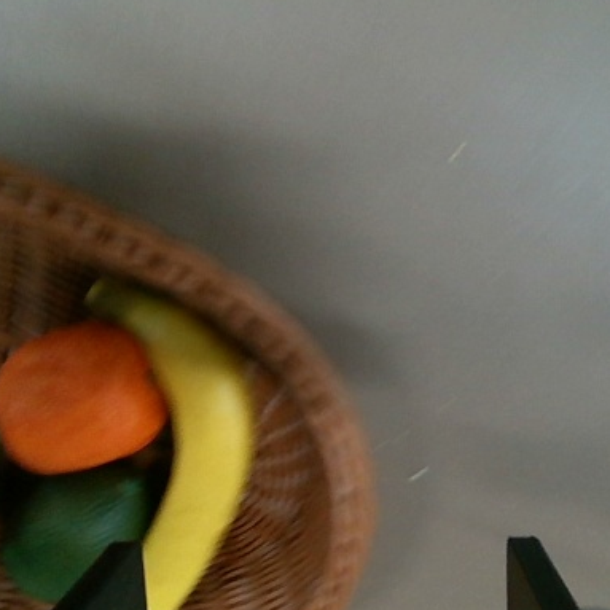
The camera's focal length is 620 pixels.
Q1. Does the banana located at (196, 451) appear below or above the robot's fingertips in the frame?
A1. Above.

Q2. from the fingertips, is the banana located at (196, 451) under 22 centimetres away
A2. Yes.

